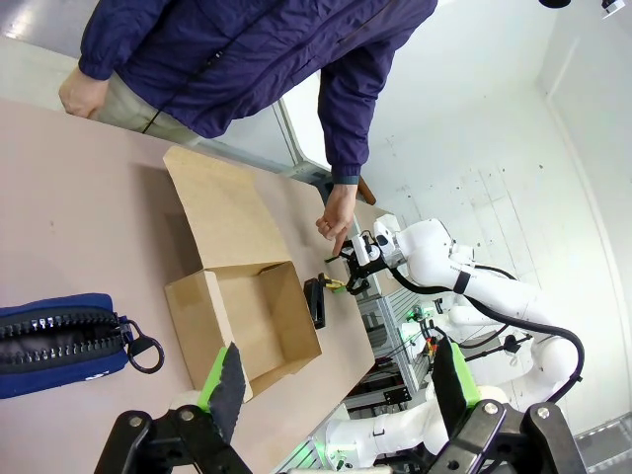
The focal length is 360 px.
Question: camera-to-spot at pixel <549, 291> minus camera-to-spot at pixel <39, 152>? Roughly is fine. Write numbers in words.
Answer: two hundred forty-eight centimetres

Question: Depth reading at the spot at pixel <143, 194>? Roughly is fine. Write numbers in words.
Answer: fifty centimetres

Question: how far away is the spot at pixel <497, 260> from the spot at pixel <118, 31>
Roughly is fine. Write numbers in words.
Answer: three hundred thirty-four centimetres

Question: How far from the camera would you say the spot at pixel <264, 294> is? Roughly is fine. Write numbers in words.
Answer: sixty-nine centimetres

